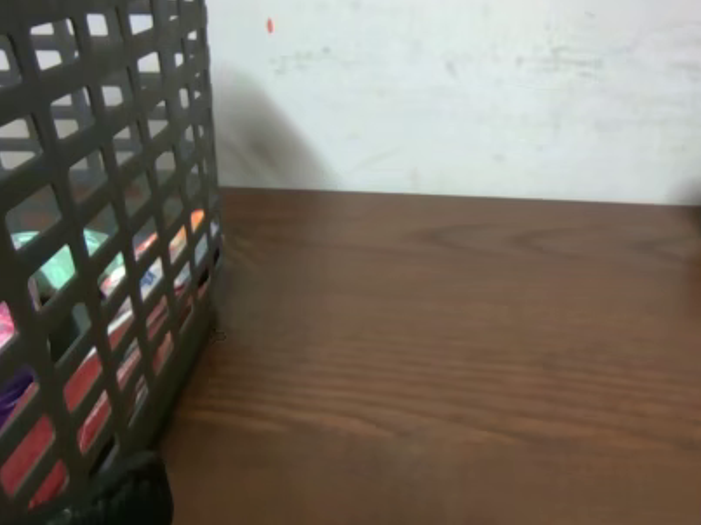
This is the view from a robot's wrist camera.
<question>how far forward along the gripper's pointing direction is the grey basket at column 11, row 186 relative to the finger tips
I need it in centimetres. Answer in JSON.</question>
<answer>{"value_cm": 9.1}</answer>
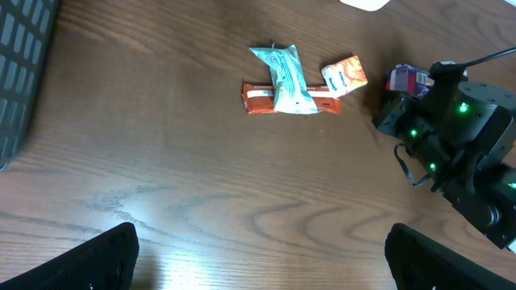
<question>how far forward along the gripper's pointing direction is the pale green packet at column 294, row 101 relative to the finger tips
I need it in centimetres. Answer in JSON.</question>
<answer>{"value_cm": 29.6}</answer>
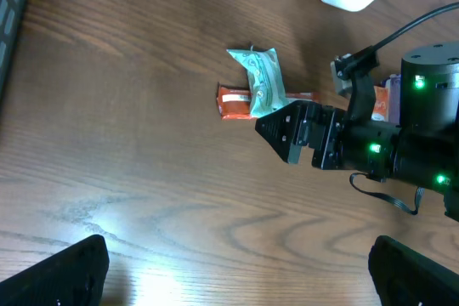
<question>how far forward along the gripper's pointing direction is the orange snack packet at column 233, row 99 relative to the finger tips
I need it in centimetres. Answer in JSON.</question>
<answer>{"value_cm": 32.6}</answer>
